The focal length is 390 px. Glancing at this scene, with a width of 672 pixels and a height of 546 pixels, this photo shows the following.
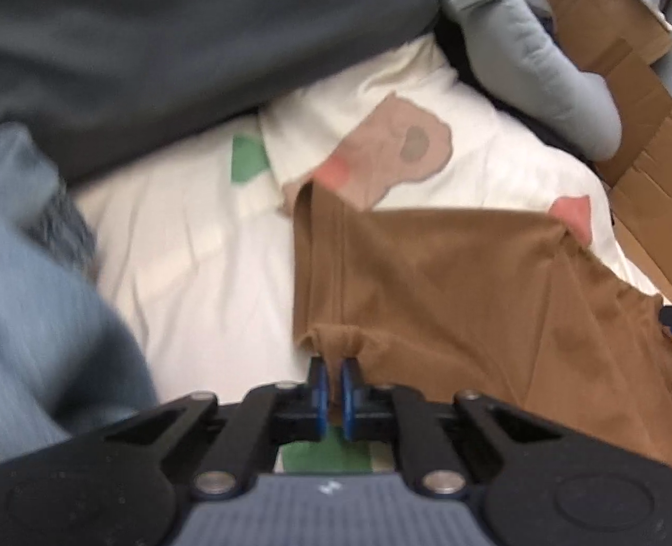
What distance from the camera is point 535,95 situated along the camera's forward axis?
27.5 centimetres

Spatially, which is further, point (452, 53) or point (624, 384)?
point (452, 53)

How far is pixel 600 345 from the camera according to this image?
214 mm

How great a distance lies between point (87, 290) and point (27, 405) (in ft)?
0.141

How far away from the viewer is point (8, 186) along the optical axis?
133 millimetres

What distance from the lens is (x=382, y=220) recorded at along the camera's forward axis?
24.0cm

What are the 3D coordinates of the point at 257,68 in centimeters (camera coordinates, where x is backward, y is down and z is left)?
(-23.6, -13.8, 5.3)

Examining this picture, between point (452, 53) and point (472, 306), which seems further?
point (452, 53)

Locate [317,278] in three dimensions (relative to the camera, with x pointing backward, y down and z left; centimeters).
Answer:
(-21.0, 0.3, 1.0)

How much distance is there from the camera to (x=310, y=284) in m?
0.210

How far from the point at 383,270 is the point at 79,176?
216mm

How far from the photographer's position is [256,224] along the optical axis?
23.7 centimetres

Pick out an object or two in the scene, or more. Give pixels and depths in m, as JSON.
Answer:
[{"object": "white bedsheet", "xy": [187, 284], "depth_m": 0.207}, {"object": "brown T-shirt", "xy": [465, 288], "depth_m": 0.227}, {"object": "dark grey blanket", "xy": [149, 20], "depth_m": 0.179}]

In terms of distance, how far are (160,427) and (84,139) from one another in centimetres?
21.1

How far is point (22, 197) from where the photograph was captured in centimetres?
13.8

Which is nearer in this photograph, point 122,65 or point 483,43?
point 122,65

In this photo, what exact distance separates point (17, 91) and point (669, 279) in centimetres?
66.1

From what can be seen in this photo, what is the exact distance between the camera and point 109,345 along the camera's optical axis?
0.116 m
